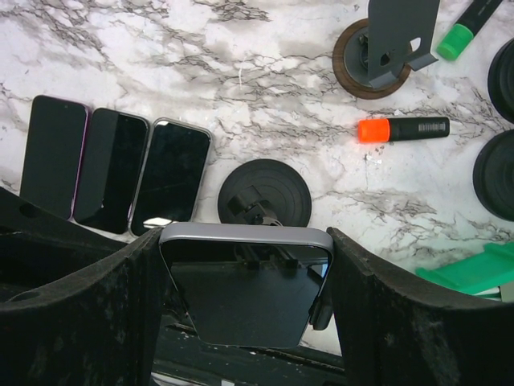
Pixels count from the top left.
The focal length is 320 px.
If the picture were rotated 90 degrees clockwise, would the brown disc appear below or above the phone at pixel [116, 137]?
[1] below
[2] above
[1] below

Is the brown disc lost if only the left half of the frame is kept?
[1] yes
[2] no
[1] yes

Which side of the green marker at pixel [479, 12], left or right, should a spoon go if it must sit between the green marker at pixel [479, 12] and the phone in the picture?
[1] left
[2] right
[1] left

To find the orange-capped marker at pixel [386, 129] in a copy of this photo flipped top-to-bottom, should you look on the right or left?
[1] right
[2] left
[1] right

